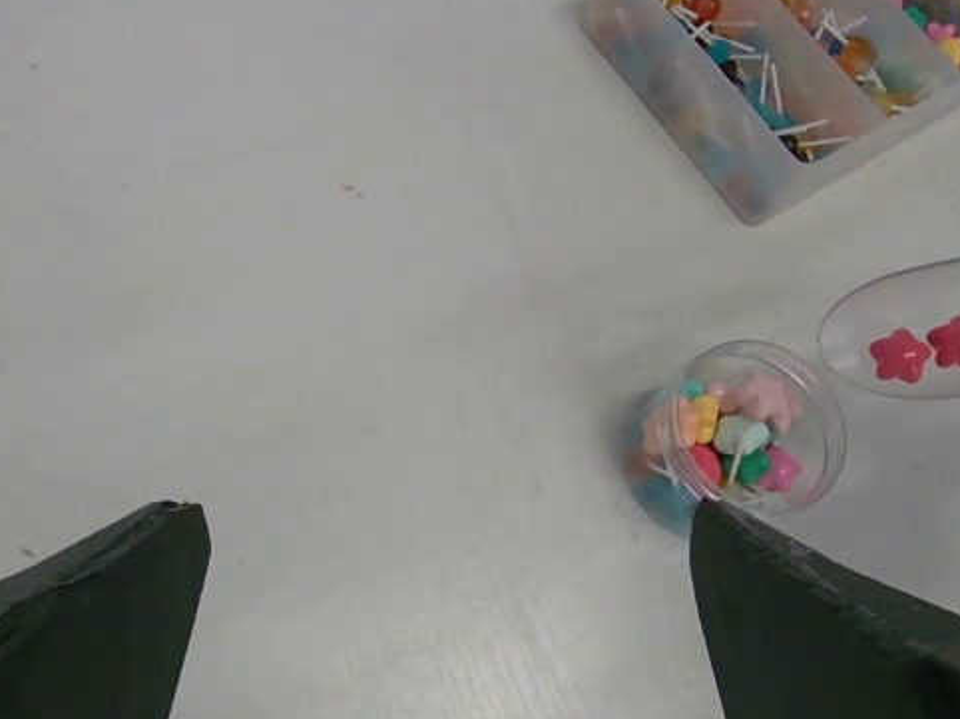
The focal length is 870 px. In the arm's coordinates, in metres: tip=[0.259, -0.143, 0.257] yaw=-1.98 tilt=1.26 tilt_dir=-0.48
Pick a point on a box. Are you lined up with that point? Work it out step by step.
Box: pixel (682, 106)
Where the gripper would land if lowered straight down: (329, 658)
Offset right in the image ≈ 0.180 m
Offset up in the image ≈ 0.307 m
Image right, in the arm's axes = (cos(yaw), sin(yaw)) = (cos(-1.98), sin(-1.98)) = (-0.398, -0.917)
Image up, in the arm's axes = (-sin(yaw), cos(yaw)) = (0.917, -0.398)
Move = offset right × image right + offset up × image up = 0.180 × (-0.398, -0.917) + 0.307 × (0.917, -0.398) = (0.210, -0.287) m
New position = tip + move = (0.259, -0.143) + (0.210, -0.287) = (0.469, -0.430) m
Distance to move = √(0.210² + (-0.287)²) = 0.356 m
Lined up (within 0.02 m)? 0.356 ≥ 0.02, so no
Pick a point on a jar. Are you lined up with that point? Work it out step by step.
Jar: pixel (741, 439)
Where the gripper would land if lowered straight down: (329, 658)
Offset right in the image ≈ 0.177 m
Offset up in the image ≈ 0.096 m
Image right, in the arm's axes = (cos(yaw), sin(yaw)) = (cos(-1.98), sin(-1.98)) = (-0.398, -0.917)
Image up, in the arm's axes = (-sin(yaw), cos(yaw)) = (0.917, -0.398)
Move = offset right × image right + offset up × image up = 0.177 × (-0.398, -0.917) + 0.096 × (0.917, -0.398) = (0.018, -0.201) m
New position = tip + move = (0.259, -0.143) + (0.018, -0.201) = (0.277, -0.344) m
Distance to move = √(0.018² + (-0.201)²) = 0.202 m
Lined up (within 0.02 m)? 0.202 ≥ 0.02, so no
